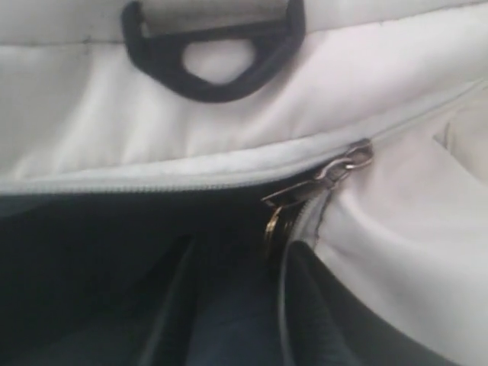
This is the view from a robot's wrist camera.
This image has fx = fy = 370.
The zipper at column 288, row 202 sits 2.8 cm from the gripper's fingertips.
